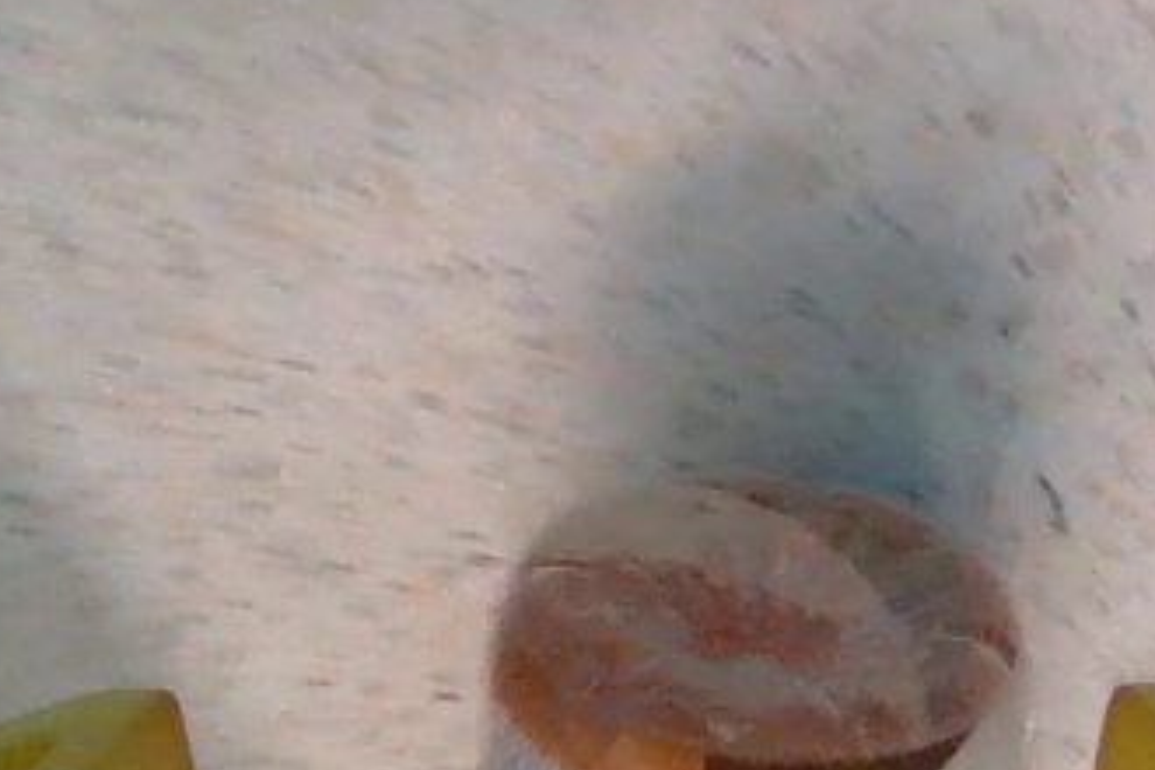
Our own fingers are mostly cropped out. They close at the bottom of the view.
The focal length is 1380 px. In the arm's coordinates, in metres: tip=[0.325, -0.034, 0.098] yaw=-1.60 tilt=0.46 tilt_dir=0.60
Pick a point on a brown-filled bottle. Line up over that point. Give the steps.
Brown-filled bottle: at (761, 719)
Spot straight below the gripper: (795, 512)
Offset right in the image: about 0.002 m
Offset up in the image: about -0.012 m
Image right, in the arm's axes = (cos(yaw), sin(yaw)) = (cos(-1.60), sin(-1.60)) = (-0.029, -1.000)
Image up, in the arm's axes = (-sin(yaw), cos(yaw)) = (1.000, -0.029)
Move = offset right * image right + offset up * image up = 0.002 * (-0.029, -1.000) + (-0.012) * (1.000, -0.029) = (-0.012, -0.002) m
Goal = tip + move = (0.325, -0.034) + (-0.012, -0.002) = (0.313, -0.036) m
Distance to move = sqrt((-0.012)^2 + (-0.002)^2) = 0.012 m
Lined up already (within 0.02 m)? 0.012 < 0.02, so yes
